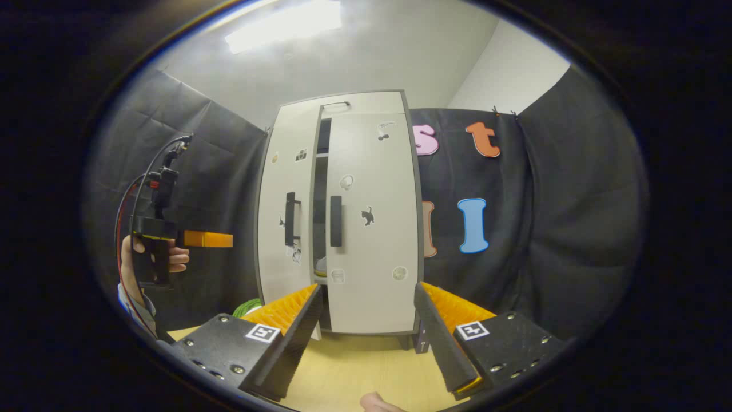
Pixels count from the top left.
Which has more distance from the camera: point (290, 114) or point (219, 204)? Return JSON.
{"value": "point (219, 204)"}
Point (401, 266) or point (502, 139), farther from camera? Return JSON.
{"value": "point (502, 139)"}
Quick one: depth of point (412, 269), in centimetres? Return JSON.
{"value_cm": 49.0}
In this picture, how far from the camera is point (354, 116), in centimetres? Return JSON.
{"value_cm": 59.5}
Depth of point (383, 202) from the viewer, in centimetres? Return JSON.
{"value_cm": 52.8}
